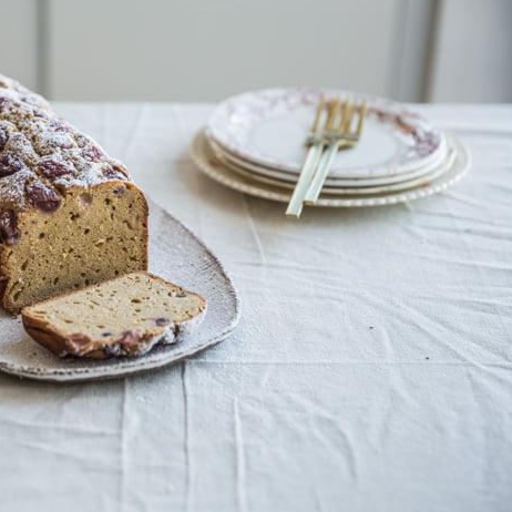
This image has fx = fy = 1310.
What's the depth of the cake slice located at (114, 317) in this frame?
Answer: 0.834 m.
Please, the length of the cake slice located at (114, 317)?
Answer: 0.115 m.
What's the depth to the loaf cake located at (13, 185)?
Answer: 0.878 m.
